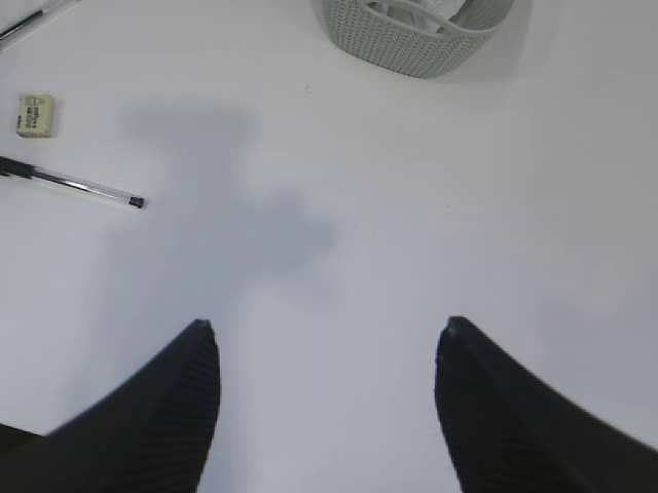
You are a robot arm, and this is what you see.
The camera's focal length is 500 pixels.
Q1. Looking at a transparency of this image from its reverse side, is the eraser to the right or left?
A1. right

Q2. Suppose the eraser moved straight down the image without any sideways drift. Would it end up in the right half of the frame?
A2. no

